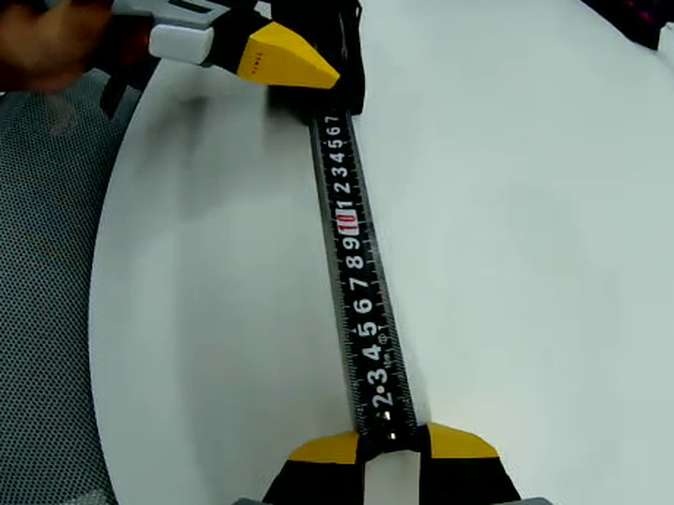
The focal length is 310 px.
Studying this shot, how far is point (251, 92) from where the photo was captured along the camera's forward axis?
0.681 ft

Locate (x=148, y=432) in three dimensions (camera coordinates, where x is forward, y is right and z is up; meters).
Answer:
(0.139, -0.120, -0.102)

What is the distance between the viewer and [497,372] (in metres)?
0.12

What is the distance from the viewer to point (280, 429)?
12.8 centimetres

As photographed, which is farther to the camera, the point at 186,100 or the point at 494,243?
the point at 186,100

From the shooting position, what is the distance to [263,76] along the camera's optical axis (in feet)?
0.44

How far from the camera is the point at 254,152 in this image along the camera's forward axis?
0.607 ft

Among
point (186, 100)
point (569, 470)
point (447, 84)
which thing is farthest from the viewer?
point (186, 100)

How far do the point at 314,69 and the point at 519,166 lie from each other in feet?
0.40

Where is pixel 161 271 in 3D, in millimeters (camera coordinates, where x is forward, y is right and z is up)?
(171, -109, -9)

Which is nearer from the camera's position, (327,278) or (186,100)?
(327,278)

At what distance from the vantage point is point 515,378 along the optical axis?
0.12 meters

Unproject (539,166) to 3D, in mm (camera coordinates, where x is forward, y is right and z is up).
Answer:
(146, 114, 53)

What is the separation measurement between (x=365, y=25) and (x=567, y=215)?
220 mm

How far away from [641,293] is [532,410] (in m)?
0.10

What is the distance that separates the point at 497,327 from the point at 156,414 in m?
0.19

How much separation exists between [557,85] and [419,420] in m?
0.24

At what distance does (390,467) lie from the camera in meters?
0.11

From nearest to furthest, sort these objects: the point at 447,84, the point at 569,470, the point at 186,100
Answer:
the point at 569,470, the point at 447,84, the point at 186,100

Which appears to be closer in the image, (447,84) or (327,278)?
(327,278)

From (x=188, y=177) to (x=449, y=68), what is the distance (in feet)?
0.64

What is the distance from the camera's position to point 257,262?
0.16 meters

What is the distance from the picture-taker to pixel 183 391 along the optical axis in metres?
0.14
